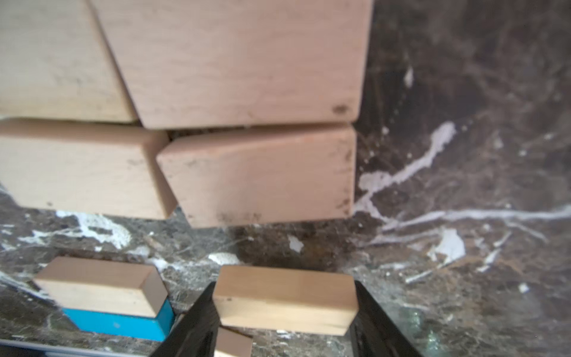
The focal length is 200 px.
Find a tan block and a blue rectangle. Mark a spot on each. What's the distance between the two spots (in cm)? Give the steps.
Tan block: pixel (254, 62), depth: about 4.8 cm
Blue rectangle: pixel (92, 321), depth: about 12.9 cm
Offset in the image plane: about 16.2 cm
Depth offset = 12.9 - 4.8 = 8.1 cm
Total distance = sqrt(offset in the image plane^2 + depth offset^2) = sqrt(16.2^2 + 8.1^2) = 18.1 cm
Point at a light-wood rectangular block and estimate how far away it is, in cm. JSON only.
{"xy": [86, 284], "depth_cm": 10.6}
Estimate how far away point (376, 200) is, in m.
0.08
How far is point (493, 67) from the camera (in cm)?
5.6
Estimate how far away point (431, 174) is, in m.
0.07
